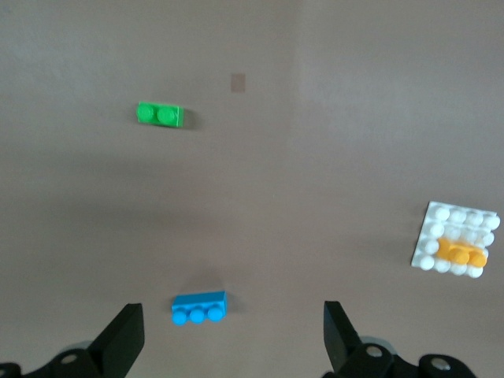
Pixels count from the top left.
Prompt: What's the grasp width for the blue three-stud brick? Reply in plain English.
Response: From the image, the width of the blue three-stud brick is estimated at 5.7 centimetres.

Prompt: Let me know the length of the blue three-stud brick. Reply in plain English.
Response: The longest side of the blue three-stud brick is approximately 9.7 centimetres.

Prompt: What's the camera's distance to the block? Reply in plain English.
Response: The distance between the lens and the block is 53.1 centimetres.

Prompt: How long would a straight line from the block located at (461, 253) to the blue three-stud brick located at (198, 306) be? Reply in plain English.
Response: Measured in 3D, the distance from the block to the blue three-stud brick is 47.4 centimetres.

